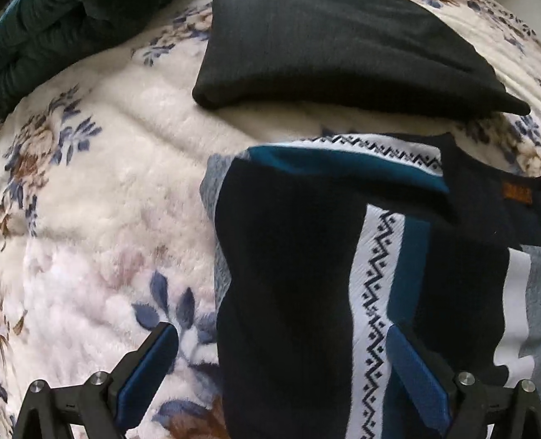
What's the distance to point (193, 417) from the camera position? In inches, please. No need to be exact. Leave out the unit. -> 4
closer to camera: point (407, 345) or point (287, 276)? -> point (407, 345)
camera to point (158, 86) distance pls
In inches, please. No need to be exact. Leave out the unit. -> 8
